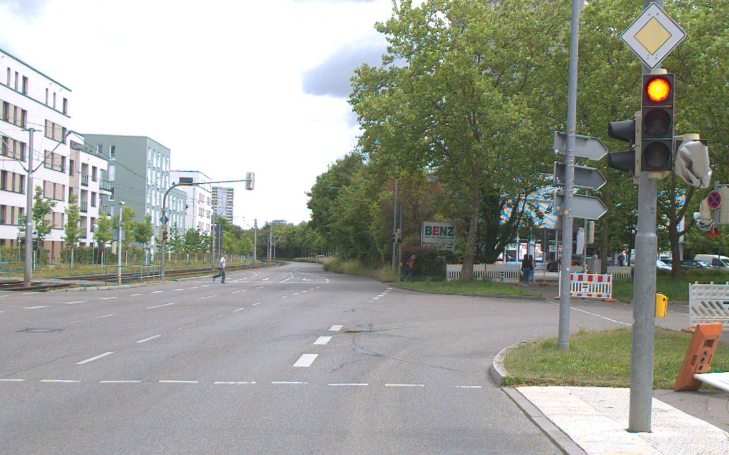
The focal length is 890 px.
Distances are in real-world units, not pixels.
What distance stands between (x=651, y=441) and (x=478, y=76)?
35.8 metres

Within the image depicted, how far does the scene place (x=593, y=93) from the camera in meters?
39.5

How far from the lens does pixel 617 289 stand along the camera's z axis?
3764 cm

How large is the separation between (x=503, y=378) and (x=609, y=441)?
367 cm

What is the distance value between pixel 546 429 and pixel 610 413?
39.5 inches

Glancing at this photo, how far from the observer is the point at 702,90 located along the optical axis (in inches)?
1356

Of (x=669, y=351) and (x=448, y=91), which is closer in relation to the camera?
(x=669, y=351)

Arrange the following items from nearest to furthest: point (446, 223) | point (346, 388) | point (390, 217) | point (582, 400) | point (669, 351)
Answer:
point (582, 400) → point (346, 388) → point (669, 351) → point (446, 223) → point (390, 217)

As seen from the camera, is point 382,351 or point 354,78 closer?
point 382,351

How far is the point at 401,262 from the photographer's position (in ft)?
176

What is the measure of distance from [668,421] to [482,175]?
39.1 meters

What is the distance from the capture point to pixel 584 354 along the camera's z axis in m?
12.8

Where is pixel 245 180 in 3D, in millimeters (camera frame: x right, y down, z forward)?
(-7036, -2651, 53337)

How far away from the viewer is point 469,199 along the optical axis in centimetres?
5411

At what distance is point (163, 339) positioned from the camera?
16.2 metres

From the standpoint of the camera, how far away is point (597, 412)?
8.77 meters

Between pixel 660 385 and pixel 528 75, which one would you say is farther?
pixel 528 75

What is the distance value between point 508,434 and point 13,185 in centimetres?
8055

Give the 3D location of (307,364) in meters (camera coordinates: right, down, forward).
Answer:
(-0.80, 1.87, 12.64)

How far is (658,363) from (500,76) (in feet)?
112

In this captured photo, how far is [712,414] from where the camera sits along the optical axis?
8860mm

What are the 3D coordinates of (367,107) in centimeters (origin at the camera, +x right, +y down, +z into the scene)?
(15, -529, 4134)

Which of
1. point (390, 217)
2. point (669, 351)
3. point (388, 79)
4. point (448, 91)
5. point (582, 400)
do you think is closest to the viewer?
point (582, 400)
